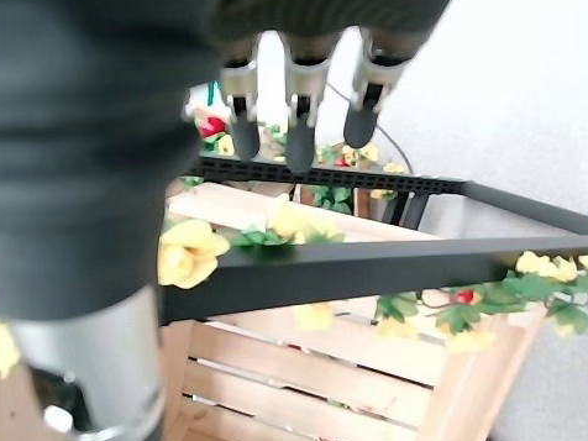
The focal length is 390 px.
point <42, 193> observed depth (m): 0.049
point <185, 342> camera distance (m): 0.567
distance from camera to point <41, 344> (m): 0.062
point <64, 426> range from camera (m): 0.069
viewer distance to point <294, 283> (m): 0.212
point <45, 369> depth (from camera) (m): 0.064
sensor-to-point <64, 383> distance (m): 0.065
